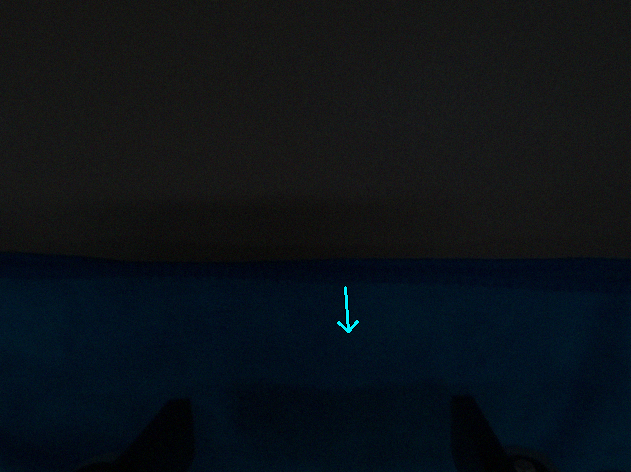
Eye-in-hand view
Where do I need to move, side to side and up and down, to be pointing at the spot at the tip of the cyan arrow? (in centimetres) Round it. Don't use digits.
One centimetre to the right, three centimetres up.
